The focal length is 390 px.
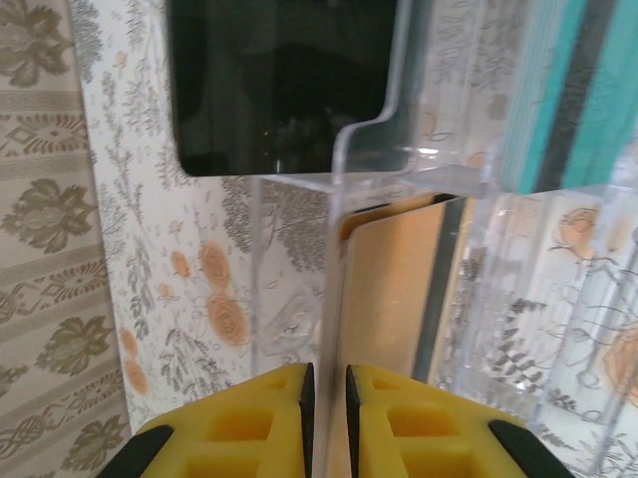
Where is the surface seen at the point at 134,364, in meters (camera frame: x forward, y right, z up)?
(0.382, -0.187, -0.124)

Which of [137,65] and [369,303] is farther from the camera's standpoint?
[137,65]

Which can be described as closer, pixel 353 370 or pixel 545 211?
pixel 353 370

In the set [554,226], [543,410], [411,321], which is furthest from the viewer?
[543,410]

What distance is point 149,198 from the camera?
0.288 meters

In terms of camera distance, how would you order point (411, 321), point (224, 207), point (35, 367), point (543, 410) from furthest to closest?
1. point (35, 367)
2. point (224, 207)
3. point (543, 410)
4. point (411, 321)

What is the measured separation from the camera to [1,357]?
13.43 inches

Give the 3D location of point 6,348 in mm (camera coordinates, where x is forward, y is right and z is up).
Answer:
(342, -281, -97)

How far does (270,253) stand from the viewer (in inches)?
9.18

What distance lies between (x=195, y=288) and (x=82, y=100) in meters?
0.202

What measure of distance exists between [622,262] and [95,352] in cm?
46.4

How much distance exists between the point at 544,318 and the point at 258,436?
0.132 meters

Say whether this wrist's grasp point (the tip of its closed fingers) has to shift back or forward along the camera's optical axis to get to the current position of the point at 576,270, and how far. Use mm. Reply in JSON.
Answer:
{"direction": "forward", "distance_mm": 52}

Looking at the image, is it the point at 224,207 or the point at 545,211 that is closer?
the point at 545,211

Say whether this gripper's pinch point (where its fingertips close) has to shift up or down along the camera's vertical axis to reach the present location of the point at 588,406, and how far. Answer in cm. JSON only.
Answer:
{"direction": "down", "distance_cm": 3.4}

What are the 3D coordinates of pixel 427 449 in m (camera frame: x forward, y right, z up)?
(0.059, 0.016, -0.032)

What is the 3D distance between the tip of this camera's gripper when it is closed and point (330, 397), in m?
0.005

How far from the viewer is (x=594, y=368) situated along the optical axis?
0.152 meters

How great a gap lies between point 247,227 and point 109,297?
0.261 meters

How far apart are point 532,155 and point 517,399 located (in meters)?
0.134

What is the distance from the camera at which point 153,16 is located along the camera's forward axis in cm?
23.3

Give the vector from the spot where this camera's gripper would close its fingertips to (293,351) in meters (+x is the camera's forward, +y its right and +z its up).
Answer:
(0.152, -0.020, -0.036)

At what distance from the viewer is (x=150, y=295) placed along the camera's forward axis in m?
0.326

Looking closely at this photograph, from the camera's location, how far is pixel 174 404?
1.173ft

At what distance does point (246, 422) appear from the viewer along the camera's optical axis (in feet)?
0.235

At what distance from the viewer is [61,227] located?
13.83 inches

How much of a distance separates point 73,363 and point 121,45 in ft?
1.052
